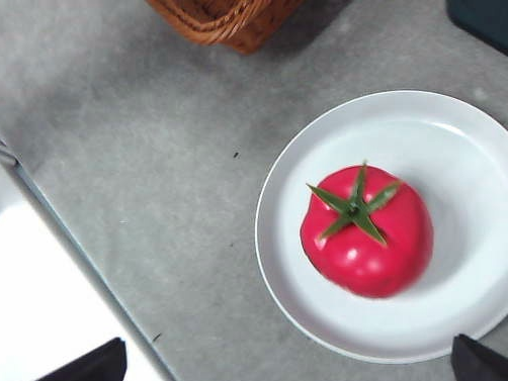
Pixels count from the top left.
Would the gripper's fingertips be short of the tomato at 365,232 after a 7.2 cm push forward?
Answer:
Yep.
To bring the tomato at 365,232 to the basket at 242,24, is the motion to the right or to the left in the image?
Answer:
Left.
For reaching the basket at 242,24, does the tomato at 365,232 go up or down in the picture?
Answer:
Up.
